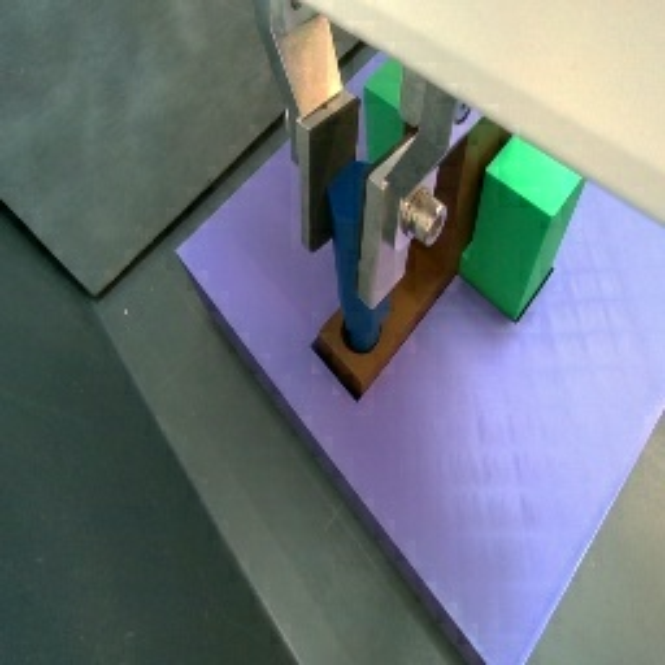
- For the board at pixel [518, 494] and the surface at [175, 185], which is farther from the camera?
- The surface at [175, 185].
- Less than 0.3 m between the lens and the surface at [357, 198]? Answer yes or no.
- Yes.
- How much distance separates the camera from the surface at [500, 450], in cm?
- 17.5 cm.
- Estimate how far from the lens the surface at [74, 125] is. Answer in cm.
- 28.9 cm.
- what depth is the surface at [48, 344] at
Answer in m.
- 0.225 m.
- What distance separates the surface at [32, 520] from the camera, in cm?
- 14.1 cm.
